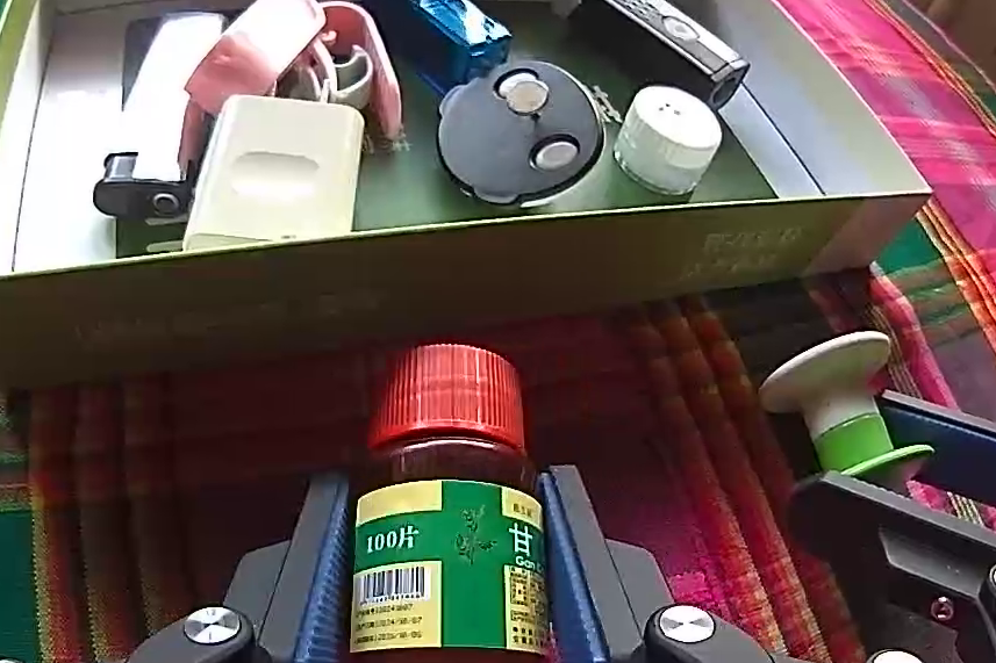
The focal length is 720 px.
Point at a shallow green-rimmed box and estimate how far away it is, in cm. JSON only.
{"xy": [44, 303], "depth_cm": 10.8}
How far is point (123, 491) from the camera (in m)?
0.121
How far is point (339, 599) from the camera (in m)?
0.096
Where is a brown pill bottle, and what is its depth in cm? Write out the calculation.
Location: (451, 523)
Edges: (355, 516), (542, 516)
Size in pixels = 542 − 355 = 187 px
Actual size ≈ 2.8 cm
Depth = focal length × actual size / size in pixels = 720 × 2.8 / 187 = 10.8 cm
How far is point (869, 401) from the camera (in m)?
0.134
